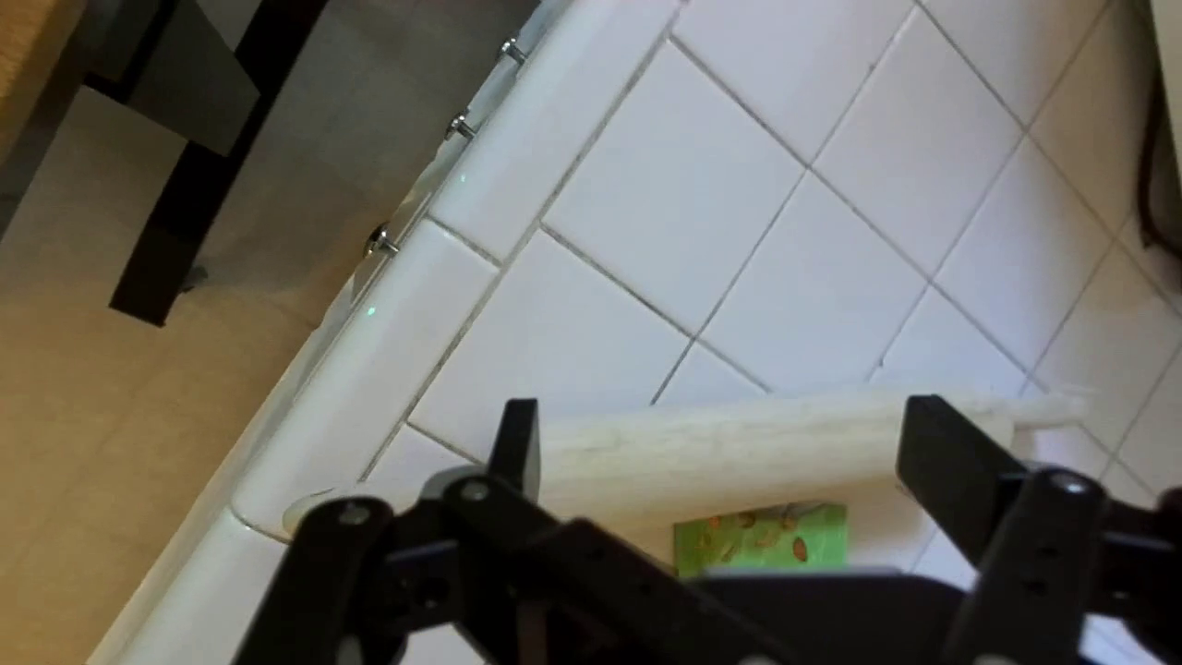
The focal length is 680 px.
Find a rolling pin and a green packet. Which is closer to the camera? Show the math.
Rolling pin: at (721, 453), depth ≈ 30.7 cm
Green packet: at (767, 538), depth ≈ 37.5 cm
Depths: 30.7 < 37.5
Answer: rolling pin
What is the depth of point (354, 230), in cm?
118.9
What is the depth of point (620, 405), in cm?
34.7
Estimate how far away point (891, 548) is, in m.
0.428
